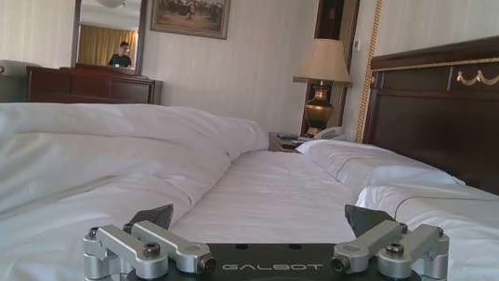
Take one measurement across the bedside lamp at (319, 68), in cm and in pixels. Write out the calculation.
Actual size ≈ 57.3 cm
Edge pixels: (314, 40), (330, 118)
Size in pixels = √((330 − 314)² + (118 − 40)²) = 80 px
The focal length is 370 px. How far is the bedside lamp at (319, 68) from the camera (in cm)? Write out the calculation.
Distance from the camera = focal length × actual size ÷ size in pixels = 370 × 57.3 ÷ 80 = 265.0 cm
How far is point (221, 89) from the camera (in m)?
3.864
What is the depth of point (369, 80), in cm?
231.6
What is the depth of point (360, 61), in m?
2.546
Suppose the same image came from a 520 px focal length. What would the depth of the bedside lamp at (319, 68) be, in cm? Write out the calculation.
Distance from the camera = focal length × actual size ÷ size in pixels = 520 × 57.3 ÷ 80 = 372.4 cm
